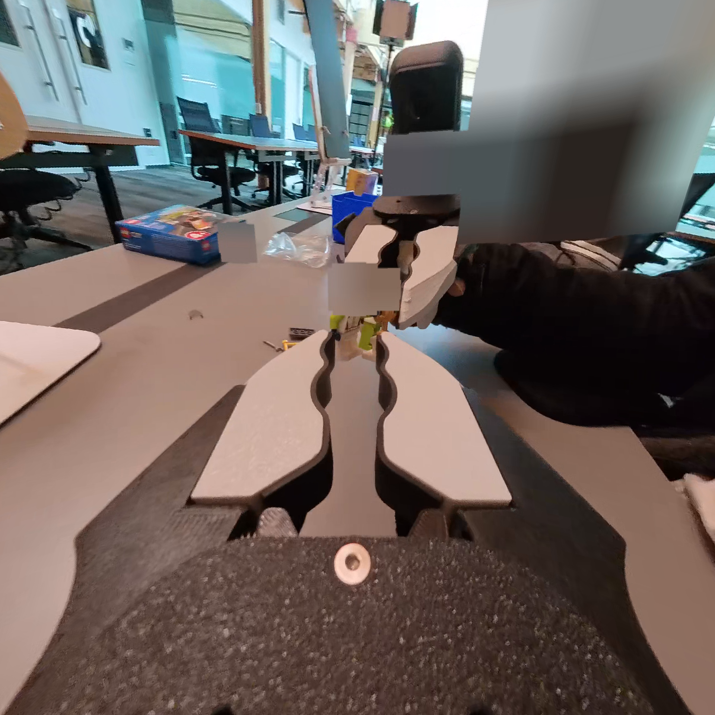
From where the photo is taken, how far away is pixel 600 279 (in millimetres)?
310

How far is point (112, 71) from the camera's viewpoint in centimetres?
414.8

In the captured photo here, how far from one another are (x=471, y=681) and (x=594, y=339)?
36.2cm

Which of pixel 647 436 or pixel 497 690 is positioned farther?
pixel 647 436

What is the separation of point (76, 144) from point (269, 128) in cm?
335.5

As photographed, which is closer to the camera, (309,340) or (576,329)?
(309,340)

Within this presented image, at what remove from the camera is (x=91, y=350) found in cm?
28.5

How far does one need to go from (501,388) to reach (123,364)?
1.271 ft

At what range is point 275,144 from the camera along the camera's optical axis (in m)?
3.04

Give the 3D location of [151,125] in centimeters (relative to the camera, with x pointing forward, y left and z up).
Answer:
(487.7, 335.7, 377.5)

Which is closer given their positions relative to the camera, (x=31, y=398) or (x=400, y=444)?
(x=400, y=444)

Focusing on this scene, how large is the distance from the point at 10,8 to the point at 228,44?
107.54 inches

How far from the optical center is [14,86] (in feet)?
10.79

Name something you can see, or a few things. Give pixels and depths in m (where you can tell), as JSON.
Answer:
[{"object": "lego box", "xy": [170, 233], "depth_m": 0.468}, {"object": "clear plastic bag", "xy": [297, 247]}]

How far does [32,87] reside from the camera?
342.4 centimetres

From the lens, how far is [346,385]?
1.003 ft

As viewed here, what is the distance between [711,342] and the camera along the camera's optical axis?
0.944 feet

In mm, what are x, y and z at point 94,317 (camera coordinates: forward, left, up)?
(334, 293, 45)
